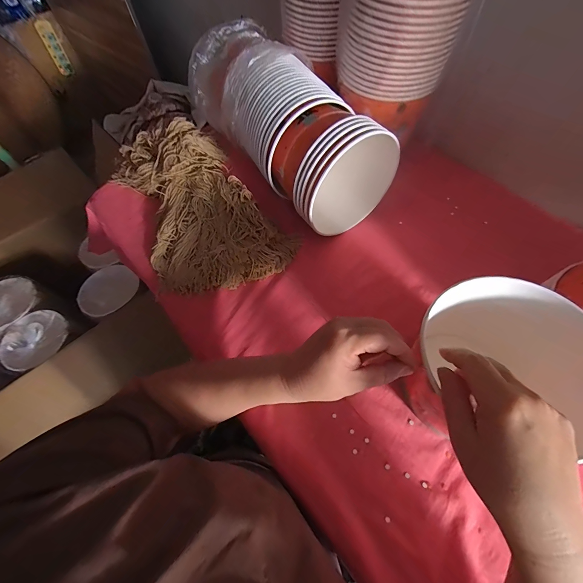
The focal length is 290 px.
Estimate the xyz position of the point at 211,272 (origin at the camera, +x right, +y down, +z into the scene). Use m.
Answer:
(-0.123, -0.029, 0.448)

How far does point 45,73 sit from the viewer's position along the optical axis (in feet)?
5.130

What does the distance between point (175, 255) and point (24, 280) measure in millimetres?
718

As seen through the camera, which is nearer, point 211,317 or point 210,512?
point 210,512

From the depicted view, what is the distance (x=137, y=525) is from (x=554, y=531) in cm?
25.6

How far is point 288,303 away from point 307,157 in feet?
0.672

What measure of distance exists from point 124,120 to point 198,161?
746 millimetres

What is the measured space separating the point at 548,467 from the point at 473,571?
20.6 centimetres

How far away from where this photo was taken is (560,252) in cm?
41.3

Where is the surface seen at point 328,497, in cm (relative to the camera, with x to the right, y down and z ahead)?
(4.1, 23.1, 32.4)

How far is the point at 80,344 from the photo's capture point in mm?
745

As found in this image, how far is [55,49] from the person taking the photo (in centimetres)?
157.0

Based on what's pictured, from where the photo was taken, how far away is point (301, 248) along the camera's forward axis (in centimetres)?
48.1

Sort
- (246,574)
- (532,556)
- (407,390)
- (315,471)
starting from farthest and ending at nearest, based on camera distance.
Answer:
(407,390)
(315,471)
(246,574)
(532,556)

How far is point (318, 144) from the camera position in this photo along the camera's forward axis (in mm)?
373

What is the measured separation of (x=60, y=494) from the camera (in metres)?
0.183

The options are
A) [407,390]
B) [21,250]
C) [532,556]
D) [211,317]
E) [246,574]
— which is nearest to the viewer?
[532,556]

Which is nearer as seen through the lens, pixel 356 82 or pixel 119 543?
pixel 119 543

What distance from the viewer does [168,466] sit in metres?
0.240

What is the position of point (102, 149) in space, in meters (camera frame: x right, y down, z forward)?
(-0.630, -0.473, 0.967)

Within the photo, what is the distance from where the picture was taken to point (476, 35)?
422 mm

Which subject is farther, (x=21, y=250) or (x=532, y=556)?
(x=21, y=250)

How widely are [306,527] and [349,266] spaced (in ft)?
1.103
